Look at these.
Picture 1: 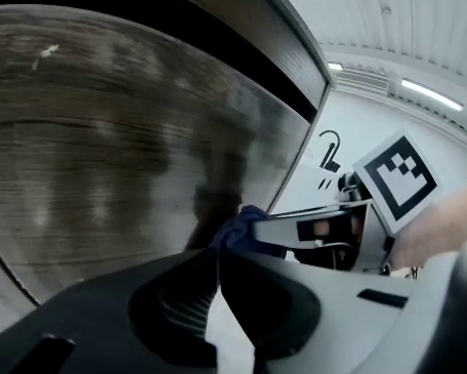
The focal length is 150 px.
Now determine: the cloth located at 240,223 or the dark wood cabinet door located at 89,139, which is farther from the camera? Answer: cloth
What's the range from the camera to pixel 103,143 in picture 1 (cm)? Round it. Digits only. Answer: 7
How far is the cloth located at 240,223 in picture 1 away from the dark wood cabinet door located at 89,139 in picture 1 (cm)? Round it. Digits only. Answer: 16
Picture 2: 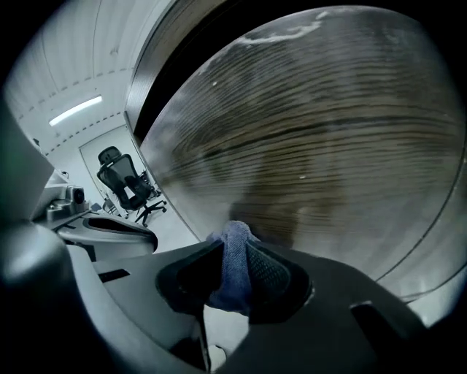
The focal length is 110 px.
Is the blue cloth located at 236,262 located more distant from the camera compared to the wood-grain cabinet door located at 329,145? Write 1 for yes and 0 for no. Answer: 1
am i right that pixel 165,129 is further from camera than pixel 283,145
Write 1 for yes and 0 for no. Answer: 1
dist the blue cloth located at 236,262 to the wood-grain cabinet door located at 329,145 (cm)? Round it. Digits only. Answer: 11
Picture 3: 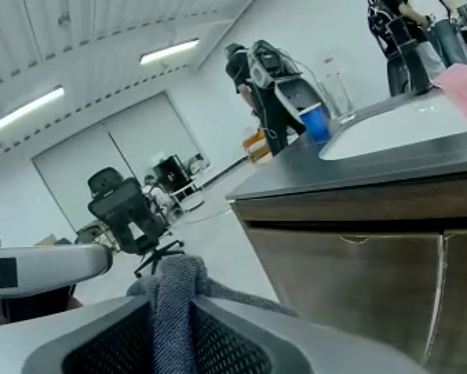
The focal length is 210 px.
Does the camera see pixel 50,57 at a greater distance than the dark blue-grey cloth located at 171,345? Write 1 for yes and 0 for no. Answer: 1
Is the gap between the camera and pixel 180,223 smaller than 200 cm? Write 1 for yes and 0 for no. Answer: 0
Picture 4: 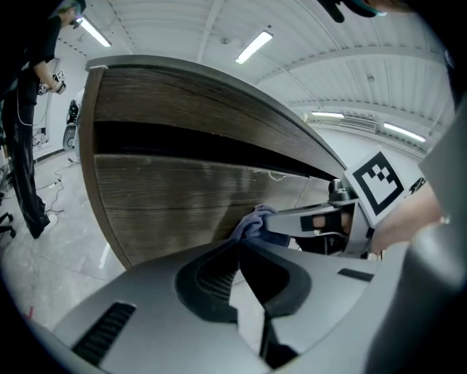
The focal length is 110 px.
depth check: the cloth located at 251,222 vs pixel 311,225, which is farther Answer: cloth located at 251,222
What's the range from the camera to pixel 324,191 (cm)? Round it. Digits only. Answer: 35
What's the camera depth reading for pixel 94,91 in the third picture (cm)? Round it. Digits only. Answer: 316
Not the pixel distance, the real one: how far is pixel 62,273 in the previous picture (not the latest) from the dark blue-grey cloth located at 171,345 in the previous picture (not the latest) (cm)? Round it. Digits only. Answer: 9
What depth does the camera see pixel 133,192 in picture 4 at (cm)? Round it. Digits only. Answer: 9
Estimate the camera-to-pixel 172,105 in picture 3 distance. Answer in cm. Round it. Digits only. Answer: 467
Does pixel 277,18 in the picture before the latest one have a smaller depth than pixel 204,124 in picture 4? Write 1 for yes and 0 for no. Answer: 0
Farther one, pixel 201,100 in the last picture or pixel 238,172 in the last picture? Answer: pixel 238,172 in the last picture
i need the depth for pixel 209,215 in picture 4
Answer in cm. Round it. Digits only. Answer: 15
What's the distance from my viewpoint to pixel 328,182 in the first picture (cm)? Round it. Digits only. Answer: 128
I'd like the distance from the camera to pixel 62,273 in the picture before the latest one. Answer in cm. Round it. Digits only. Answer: 10
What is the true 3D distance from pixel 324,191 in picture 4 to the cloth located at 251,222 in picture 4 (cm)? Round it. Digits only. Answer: 37
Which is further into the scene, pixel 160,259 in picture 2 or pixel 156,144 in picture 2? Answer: pixel 156,144 in picture 2
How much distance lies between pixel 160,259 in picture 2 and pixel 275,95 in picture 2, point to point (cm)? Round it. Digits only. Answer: 11
